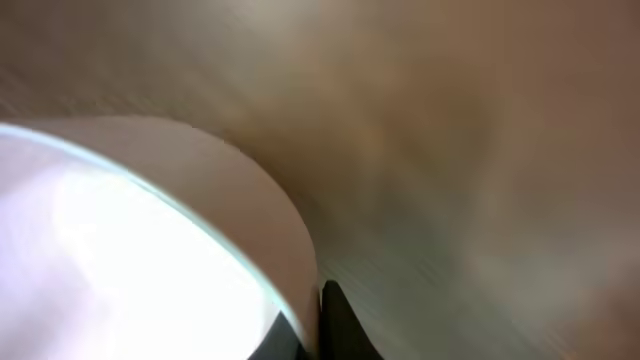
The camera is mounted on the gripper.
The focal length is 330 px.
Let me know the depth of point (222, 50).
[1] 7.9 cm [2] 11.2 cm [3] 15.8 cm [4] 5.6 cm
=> 3
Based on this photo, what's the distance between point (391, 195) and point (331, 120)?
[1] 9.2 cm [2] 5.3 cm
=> 2
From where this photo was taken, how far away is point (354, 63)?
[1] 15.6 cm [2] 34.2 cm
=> 1
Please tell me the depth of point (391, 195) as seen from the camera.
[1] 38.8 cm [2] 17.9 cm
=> 2
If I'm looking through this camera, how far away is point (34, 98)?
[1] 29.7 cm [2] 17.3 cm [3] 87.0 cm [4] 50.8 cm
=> 2
